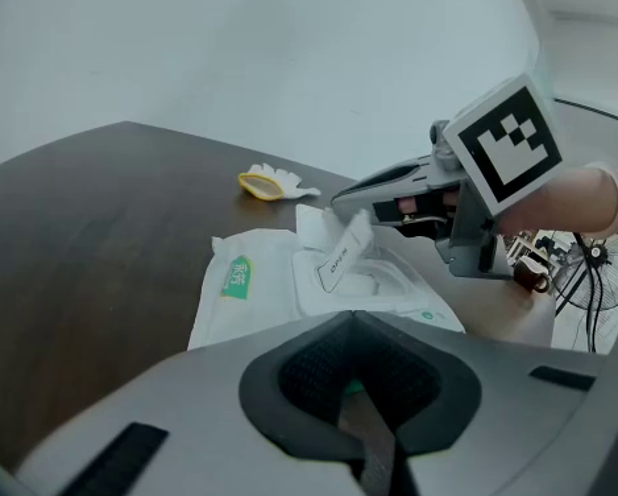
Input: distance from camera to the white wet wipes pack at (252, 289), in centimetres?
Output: 13.7
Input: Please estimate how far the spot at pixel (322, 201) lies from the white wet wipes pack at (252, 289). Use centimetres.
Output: 30.7
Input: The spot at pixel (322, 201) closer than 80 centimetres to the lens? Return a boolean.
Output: True
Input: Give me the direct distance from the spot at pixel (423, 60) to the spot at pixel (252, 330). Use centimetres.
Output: 109.1
